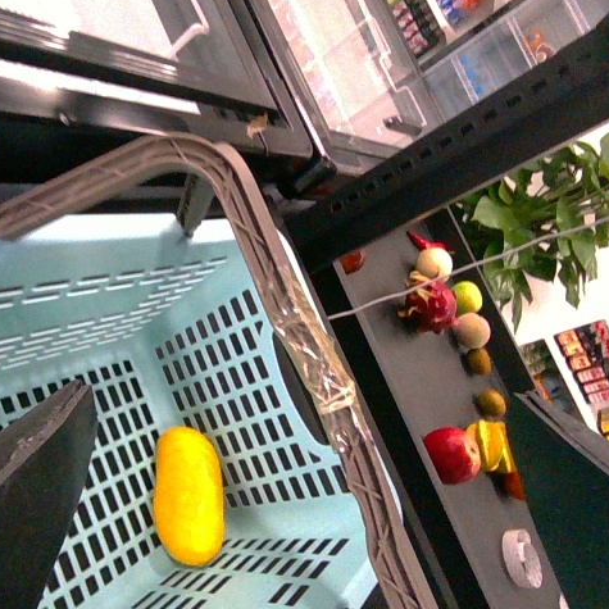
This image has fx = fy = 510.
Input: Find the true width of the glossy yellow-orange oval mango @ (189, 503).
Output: About 2.3 inches.
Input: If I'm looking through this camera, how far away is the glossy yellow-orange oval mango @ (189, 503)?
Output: About 16.9 inches.
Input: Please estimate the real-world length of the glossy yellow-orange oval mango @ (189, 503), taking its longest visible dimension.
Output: About 4.5 inches.
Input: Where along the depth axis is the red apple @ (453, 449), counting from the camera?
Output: About 33.5 inches.
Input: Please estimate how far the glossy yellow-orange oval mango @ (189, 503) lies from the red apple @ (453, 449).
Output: About 22.7 inches.
